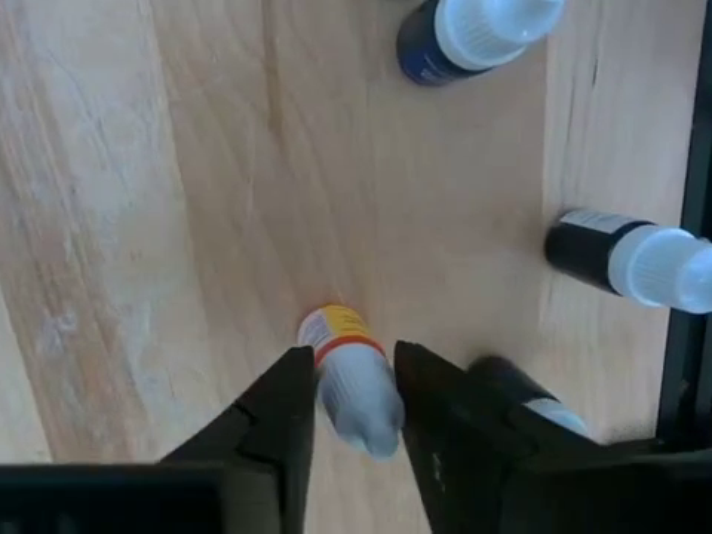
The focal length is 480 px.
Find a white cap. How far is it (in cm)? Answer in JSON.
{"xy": [347, 373], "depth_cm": 9.4}
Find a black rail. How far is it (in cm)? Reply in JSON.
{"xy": [703, 223], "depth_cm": 13.9}
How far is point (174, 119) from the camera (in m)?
0.108
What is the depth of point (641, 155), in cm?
12.9
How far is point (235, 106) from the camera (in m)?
0.110
